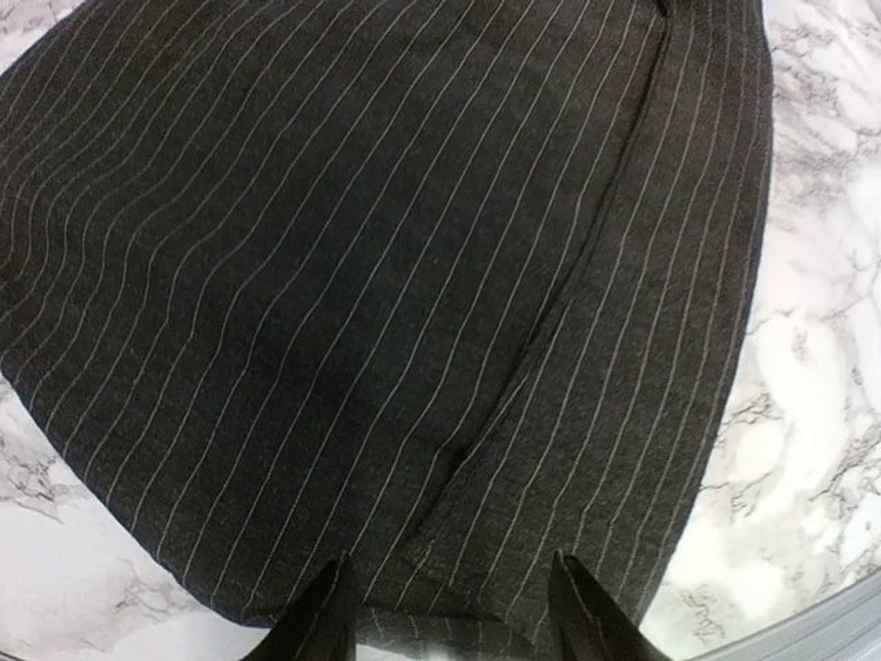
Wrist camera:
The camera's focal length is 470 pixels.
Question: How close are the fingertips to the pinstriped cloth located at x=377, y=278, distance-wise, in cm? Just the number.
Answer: 9.7

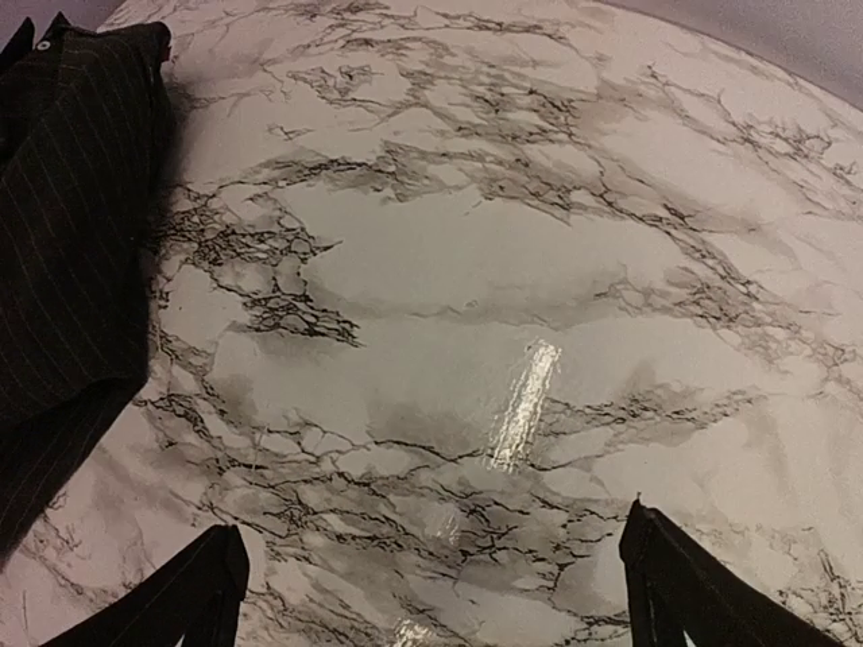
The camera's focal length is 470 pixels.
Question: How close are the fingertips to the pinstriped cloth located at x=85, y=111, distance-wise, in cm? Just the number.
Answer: 27.1

